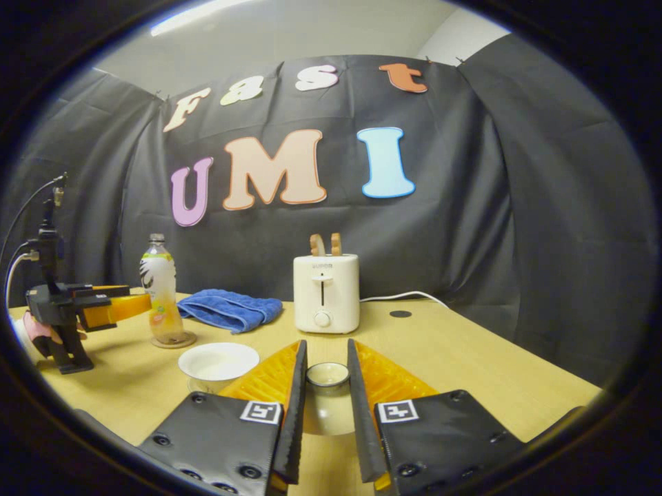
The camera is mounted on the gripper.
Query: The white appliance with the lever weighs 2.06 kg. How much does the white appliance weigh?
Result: 2.06 kg
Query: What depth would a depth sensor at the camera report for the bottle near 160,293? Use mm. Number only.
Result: 305
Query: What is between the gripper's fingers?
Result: a clear glass cup
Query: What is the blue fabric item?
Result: a folded towel
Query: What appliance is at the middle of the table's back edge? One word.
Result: toaster
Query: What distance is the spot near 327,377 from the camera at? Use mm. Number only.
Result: 114
